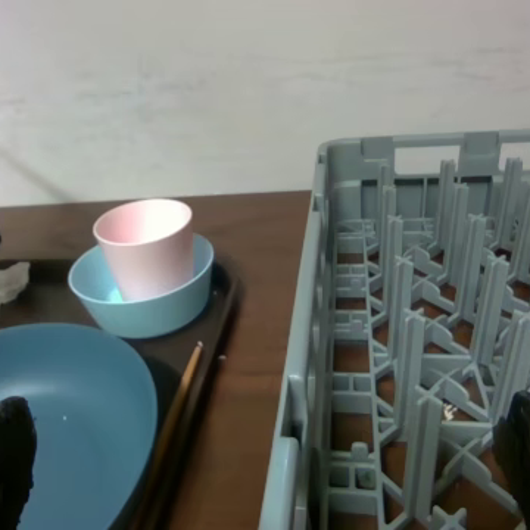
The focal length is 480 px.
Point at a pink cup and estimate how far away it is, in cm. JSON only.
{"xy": [164, 256], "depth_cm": 35.0}
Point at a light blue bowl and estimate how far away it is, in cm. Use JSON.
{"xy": [140, 318], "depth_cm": 36.0}
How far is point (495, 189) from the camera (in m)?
0.449
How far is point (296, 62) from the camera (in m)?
0.539
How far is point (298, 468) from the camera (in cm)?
16.3
